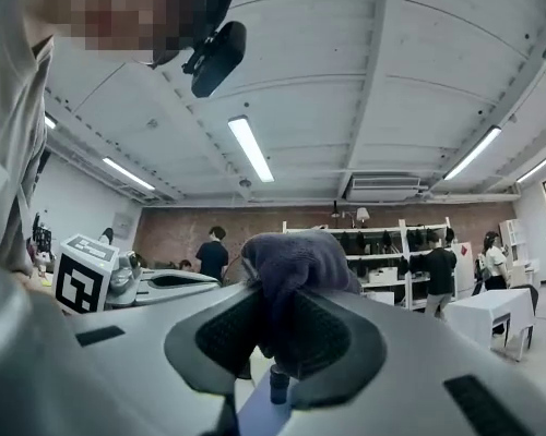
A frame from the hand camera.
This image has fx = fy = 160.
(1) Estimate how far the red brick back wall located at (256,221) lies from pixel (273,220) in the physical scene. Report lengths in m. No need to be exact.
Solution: Estimated: 0.4 metres.
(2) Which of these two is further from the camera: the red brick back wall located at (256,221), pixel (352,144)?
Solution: The red brick back wall located at (256,221) is further.
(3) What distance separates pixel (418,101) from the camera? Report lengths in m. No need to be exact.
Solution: Looks like 1.2 metres.
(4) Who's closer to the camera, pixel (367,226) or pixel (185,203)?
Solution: The closer one is pixel (367,226).
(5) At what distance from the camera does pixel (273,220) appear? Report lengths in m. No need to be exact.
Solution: Around 3.4 metres.
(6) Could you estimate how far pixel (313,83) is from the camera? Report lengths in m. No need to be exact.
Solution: 1.3 metres from the camera.
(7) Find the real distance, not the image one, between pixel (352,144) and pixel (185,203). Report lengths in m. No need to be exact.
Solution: roughly 4.1 metres
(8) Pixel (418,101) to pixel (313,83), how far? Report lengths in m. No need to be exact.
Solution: It's about 1.2 metres.
